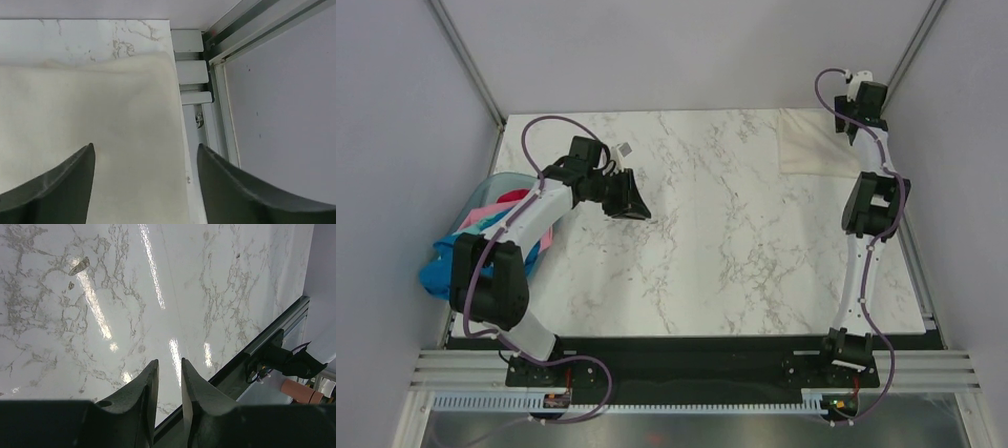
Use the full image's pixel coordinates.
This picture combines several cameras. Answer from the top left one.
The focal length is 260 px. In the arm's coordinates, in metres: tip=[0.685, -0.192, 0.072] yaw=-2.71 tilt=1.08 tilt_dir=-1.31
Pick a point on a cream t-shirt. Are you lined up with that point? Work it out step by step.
Cream t-shirt: at (36, 116)
Spot straight below the gripper: (129, 155)
Error right in the picture: about -0.062 m
Error up in the picture: about 0.024 m
Picture right, in the arm's axes = (cos(yaw), sin(yaw)) = (cos(-2.71), sin(-2.71)) = (-0.908, -0.418)
Picture up, in the arm's axes = (-sin(yaw), cos(yaw)) = (0.418, -0.908)
Move = error right * picture right + error up * picture up = -0.062 * (-0.908, -0.418) + 0.024 * (0.418, -0.908) = (0.066, 0.004) m
Goal = tip + move = (0.685, -0.192) + (0.066, 0.004) = (0.751, -0.188) m
Length of the move = sqrt(0.066^2 + 0.004^2) = 0.066 m
Lined up (within 0.02 m)? 0.066 >= 0.02, so no
